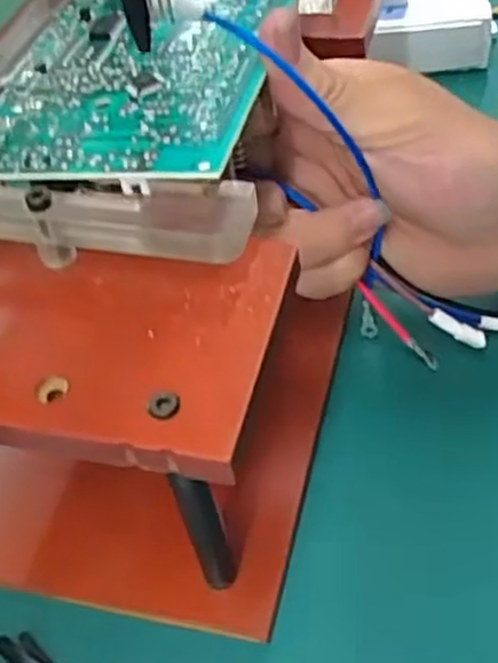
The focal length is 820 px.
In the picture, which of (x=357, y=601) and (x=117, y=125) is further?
(x=357, y=601)

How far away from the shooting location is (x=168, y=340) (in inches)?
8.28

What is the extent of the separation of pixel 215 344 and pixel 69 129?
0.261 feet

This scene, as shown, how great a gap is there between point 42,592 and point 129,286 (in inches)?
4.42

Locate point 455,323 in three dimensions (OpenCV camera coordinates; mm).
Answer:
(76, -3, 301)

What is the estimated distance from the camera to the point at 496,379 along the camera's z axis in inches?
12.09

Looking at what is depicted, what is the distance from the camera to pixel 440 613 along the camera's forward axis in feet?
0.854

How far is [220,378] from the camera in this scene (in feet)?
0.658

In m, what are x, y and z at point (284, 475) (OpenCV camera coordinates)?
(0.012, 0.048, 0.288)

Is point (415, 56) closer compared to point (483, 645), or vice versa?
point (483, 645)

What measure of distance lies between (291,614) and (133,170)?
143 millimetres

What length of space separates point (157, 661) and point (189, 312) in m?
0.109

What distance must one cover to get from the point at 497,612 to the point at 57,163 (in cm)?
18.7

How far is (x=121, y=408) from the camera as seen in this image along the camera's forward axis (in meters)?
0.198

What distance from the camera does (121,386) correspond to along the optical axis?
0.202 m

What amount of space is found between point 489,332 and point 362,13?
13.2cm

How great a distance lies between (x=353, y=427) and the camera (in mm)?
300

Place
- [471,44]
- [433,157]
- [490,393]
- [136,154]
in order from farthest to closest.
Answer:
1. [471,44]
2. [490,393]
3. [433,157]
4. [136,154]

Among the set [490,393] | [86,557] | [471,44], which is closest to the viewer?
[86,557]

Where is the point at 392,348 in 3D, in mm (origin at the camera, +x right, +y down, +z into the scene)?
(55, 6, 316)

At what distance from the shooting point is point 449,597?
0.866 feet

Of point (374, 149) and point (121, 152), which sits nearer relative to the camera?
point (121, 152)

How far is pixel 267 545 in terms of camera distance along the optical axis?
0.272 meters
